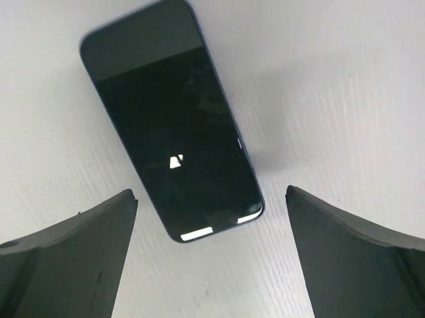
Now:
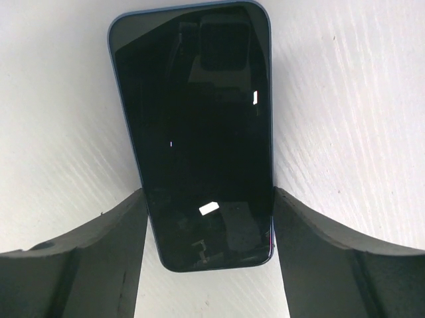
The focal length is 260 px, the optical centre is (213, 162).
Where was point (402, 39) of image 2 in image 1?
[398, 84]
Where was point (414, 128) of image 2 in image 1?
[403, 155]
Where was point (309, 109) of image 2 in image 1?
[323, 126]
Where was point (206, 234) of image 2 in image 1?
moved
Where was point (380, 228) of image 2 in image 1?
hidden
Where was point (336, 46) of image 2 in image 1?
[350, 81]
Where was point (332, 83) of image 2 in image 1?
[344, 108]
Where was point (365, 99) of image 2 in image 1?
[368, 125]
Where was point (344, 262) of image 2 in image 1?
on the gripper
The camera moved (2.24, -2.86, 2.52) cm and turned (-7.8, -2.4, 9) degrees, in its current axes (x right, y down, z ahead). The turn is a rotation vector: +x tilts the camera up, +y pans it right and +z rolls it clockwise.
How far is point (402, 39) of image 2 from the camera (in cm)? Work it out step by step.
Match in image 1: (398, 84)
Lens distortion: small
Corrected for the turn = (398, 84) rotated by (7.8, 2.4, -9) degrees = (408, 8)
Parallax in y = 8 - 39 = -31 px
Pixels from centre = 8 - 162 = -154 px
Depth = (focal length · move down - pixels from centre · move ahead) / parallax = (260 · (-2.86) - (-154) · 2.52) / (-31) = (-743.6 - (-388.08)) / (-31) = -355.52 / (-31) = 11.5 cm
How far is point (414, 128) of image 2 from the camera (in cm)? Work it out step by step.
Match in image 1: (403, 155)
Lens distortion: small
Corrected for the turn = (403, 155) rotated by (7.8, 2.4, -9) degrees = (418, 86)
Parallax in y = 86 - 128 = -42 px
Pixels from centre = 86 - 162 = -76 px
Depth = (focal length · move down - pixels from centre · move ahead) / parallax = (260 · (-2.86) - (-76) · 2.52) / (-42) = (-743.6 - (-191.52)) / (-42) = -552.08 / (-42) = 13.1 cm
